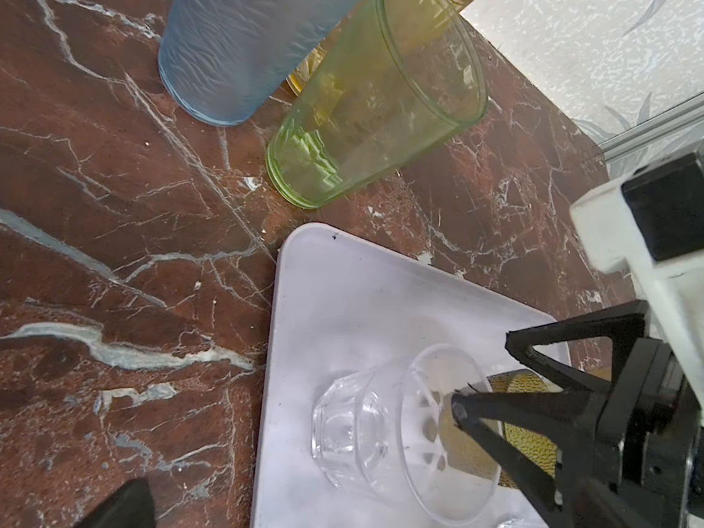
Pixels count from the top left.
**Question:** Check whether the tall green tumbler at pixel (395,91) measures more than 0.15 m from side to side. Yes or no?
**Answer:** no

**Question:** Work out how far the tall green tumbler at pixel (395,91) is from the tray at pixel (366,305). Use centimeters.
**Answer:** Best guess: 16.0 cm.

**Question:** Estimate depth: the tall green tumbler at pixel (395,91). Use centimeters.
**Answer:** That's 20.0 cm.

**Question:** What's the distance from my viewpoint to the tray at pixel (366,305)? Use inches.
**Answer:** Maybe 12.6 in.

